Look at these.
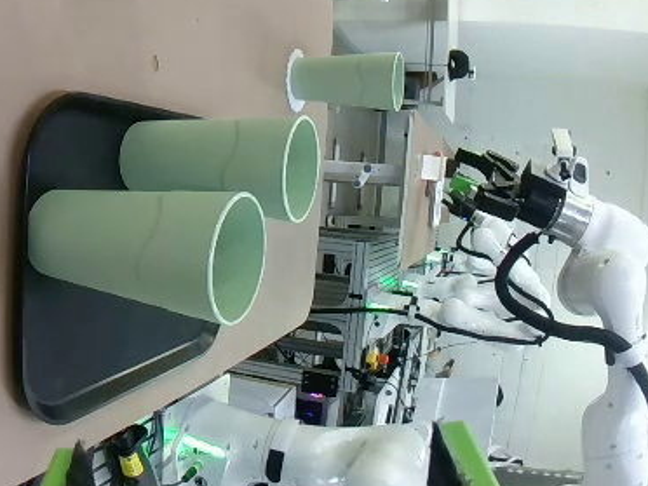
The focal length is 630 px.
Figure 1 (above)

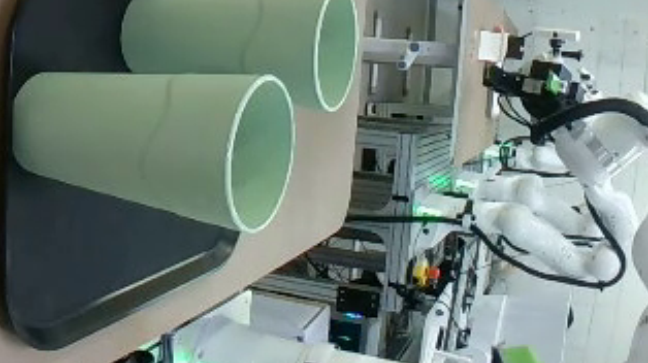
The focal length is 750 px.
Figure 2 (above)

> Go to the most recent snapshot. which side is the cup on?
left
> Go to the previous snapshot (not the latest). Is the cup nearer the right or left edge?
left
